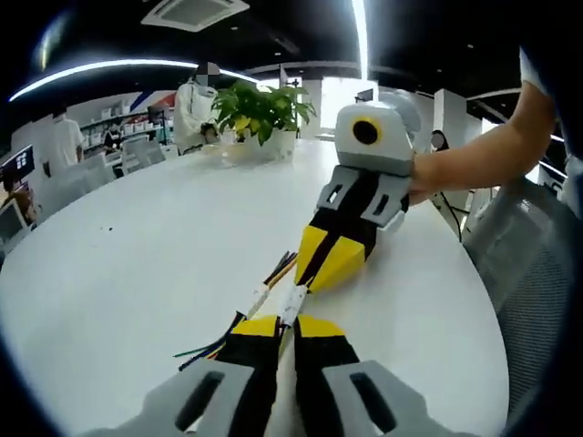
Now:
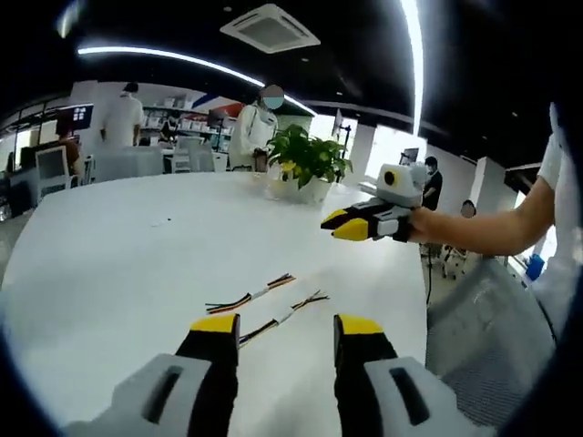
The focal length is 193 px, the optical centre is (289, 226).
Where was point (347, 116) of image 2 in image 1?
[290, 74]
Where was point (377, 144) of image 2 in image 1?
[326, 95]
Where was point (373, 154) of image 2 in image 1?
[325, 106]
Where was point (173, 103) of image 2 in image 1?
[110, 112]
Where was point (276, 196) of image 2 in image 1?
[236, 161]
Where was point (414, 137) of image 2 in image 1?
[363, 81]
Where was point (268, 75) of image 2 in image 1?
[200, 54]
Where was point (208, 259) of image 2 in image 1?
[164, 270]
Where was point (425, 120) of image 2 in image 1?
[373, 63]
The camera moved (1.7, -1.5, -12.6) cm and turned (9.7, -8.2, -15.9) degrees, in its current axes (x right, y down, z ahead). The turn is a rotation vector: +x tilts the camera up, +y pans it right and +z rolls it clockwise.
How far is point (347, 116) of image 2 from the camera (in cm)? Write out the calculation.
Match in image 1: (290, 74)
Lens distortion: too large to triangulate
Depth by eye ≈ 501.0 cm
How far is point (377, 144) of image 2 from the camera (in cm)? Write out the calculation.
Match in image 1: (326, 95)
Lens distortion: too large to triangulate
Depth by eye ≈ 476.1 cm
